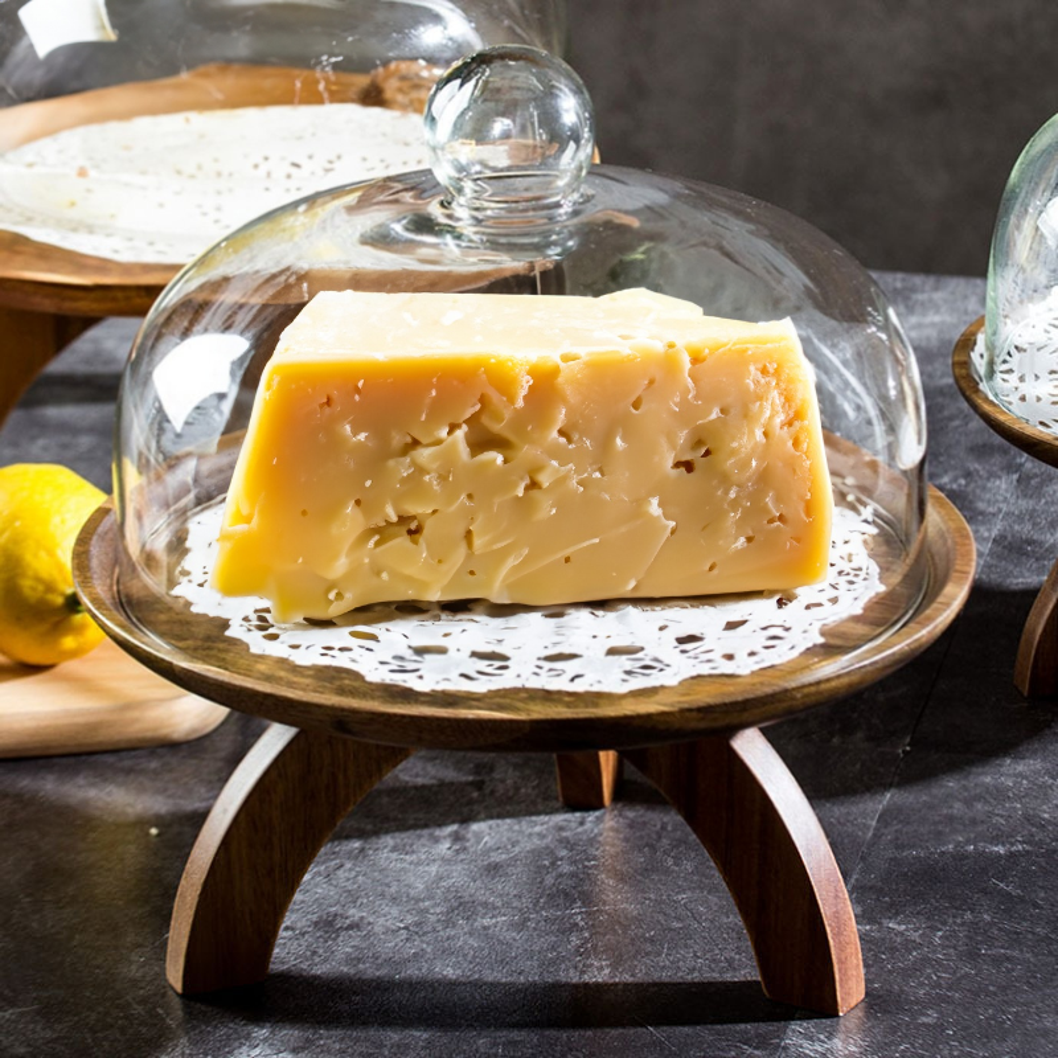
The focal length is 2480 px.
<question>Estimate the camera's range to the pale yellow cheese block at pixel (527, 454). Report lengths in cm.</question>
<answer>Maybe 75.5 cm.</answer>
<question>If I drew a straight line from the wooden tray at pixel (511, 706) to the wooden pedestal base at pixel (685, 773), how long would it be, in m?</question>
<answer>About 0.144 m.</answer>
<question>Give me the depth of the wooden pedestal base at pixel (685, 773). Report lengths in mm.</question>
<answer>Close to 818 mm.</answer>
